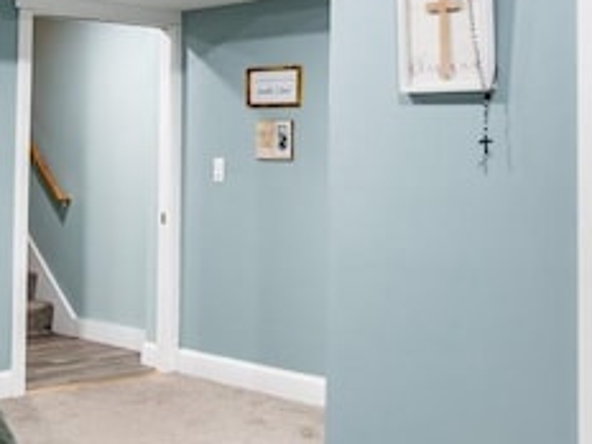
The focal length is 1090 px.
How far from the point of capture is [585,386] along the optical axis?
6.13 feet

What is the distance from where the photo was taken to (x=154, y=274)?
6.53 m

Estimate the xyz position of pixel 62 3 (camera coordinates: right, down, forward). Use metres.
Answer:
(-1.20, -1.14, 5.88)

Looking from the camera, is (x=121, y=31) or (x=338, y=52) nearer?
(x=338, y=52)

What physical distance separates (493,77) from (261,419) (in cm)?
336

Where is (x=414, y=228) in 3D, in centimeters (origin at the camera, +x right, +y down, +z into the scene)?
(24, 1, 219)

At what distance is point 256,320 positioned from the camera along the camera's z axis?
5831mm

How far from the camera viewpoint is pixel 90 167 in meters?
7.31

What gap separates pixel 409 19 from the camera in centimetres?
213

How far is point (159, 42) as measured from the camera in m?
6.47

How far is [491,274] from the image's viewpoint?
2.04 m

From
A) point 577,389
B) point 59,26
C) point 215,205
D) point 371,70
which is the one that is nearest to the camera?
point 577,389

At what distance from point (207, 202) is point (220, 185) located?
15 centimetres

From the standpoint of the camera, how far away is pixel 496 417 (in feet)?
6.75

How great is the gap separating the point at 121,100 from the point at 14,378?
6.57 ft

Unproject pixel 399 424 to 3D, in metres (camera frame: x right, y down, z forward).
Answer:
(0.21, 0.41, 2.26)

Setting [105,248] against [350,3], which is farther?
[105,248]

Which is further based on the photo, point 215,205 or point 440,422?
point 215,205

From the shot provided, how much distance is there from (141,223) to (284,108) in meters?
1.60

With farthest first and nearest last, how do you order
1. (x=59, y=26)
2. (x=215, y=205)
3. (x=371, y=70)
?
(x=59, y=26)
(x=215, y=205)
(x=371, y=70)

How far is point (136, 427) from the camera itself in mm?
5057

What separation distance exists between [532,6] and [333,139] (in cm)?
60

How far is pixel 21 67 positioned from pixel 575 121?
436 centimetres
